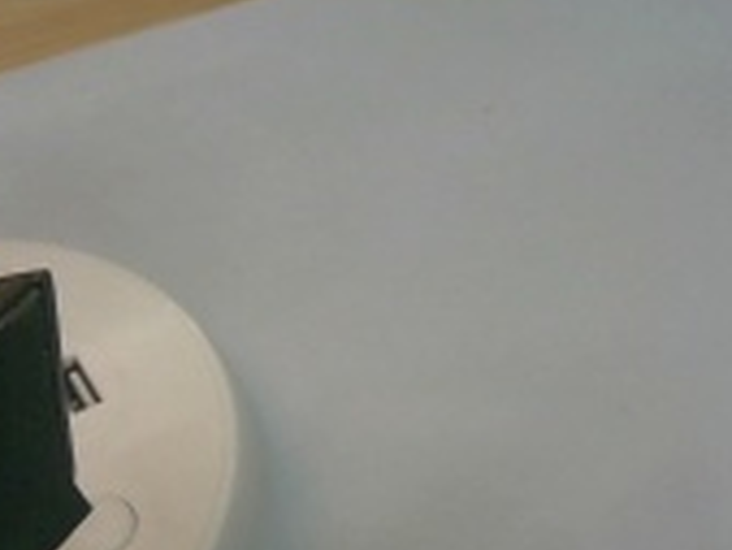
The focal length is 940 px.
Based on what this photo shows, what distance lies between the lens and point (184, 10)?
356 millimetres

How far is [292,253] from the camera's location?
0.795ft

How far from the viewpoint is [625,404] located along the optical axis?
21.1 centimetres

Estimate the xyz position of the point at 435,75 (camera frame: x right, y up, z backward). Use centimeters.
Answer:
(2.3, 6.4, -30.2)

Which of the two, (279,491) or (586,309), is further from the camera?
(586,309)

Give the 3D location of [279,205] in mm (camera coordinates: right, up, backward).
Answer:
(-23, 19, -255)

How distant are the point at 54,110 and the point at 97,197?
0.043 meters

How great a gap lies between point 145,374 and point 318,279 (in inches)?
2.67

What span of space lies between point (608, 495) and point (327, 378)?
67mm

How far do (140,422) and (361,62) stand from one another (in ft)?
0.560

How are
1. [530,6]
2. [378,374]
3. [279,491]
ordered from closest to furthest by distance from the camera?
[279,491] → [378,374] → [530,6]

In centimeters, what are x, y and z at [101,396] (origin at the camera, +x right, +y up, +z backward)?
(-4.7, -2.2, -17.3)

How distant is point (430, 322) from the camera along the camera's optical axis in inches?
8.92

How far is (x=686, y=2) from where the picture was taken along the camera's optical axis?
1.136ft

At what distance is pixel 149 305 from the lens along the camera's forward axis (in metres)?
0.189

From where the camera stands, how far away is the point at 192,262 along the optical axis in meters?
0.238

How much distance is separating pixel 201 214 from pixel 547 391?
10.3cm

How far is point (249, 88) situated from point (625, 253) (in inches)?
4.98

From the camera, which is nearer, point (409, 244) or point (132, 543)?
point (132, 543)

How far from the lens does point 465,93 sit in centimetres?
29.6

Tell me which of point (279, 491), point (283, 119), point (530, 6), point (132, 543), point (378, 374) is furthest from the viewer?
point (530, 6)

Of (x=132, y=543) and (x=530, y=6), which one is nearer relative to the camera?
(x=132, y=543)

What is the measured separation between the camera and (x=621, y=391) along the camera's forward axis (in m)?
0.213
